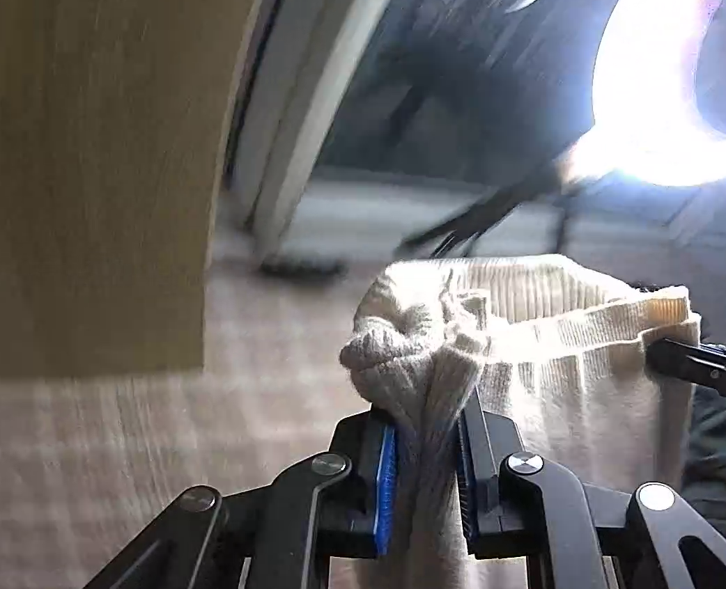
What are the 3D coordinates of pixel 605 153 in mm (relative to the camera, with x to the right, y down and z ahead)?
(177, -104, 267)

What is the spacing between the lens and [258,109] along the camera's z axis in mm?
308

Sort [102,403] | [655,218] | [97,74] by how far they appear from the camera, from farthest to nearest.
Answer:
[655,218] → [102,403] → [97,74]

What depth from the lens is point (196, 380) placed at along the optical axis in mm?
274

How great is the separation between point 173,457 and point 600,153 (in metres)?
0.36

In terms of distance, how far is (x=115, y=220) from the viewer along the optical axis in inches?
8.12

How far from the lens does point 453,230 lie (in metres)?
0.35

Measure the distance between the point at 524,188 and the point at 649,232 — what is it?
24.45 inches

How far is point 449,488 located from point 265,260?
0.29m

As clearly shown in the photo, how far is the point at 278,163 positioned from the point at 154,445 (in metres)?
0.23

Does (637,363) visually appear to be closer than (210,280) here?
Yes

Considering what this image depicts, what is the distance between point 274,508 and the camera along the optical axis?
0.07m

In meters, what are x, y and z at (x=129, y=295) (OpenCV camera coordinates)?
(-0.145, 0.003, 0.238)

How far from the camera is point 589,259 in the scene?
56.5 cm

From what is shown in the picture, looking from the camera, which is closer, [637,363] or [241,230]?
[637,363]

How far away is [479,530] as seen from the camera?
0.07m

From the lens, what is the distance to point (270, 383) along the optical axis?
0.29 m
